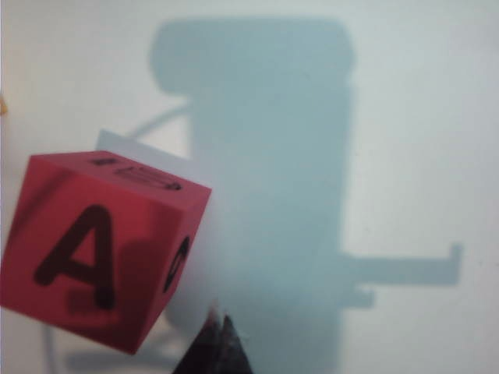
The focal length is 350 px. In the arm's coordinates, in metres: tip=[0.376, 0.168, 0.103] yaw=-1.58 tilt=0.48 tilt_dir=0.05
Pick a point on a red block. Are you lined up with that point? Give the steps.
Red block: pixel (104, 227)
Where the gripper would land: (240, 255)
Gap right in the picture ≈ -0.039 m
Gap up in the picture ≈ 0.023 m
Picture right, in the arm's axes = (cos(yaw), sin(yaw)) = (cos(-1.58), sin(-1.58)) = (-0.009, -1.000)
Picture up, in the arm's axes = (-sin(yaw), cos(yaw)) = (1.000, -0.009)
Move = gap right × picture right + gap up × picture up = -0.039 × (-0.009, -1.000) + 0.023 × (1.000, -0.009) = (0.023, 0.039) m
Target = tip + move = (0.376, 0.168) + (0.023, 0.039) = (0.399, 0.207) m
Length of the move = √(0.023² + 0.039²) = 0.045 m
Lined up (within 0.02 m)? 0.045 ≥ 0.02, so no
